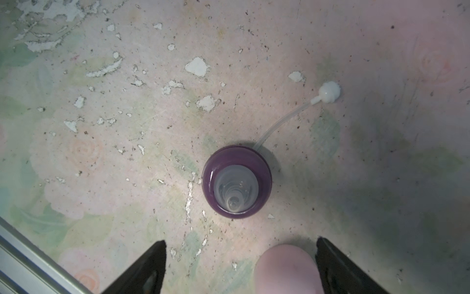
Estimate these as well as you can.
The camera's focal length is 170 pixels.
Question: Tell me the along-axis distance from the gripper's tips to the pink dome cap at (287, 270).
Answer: roughly 23mm

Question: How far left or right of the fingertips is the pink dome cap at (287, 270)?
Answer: 42mm to the right

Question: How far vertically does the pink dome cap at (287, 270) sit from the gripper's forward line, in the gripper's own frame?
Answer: 60mm down

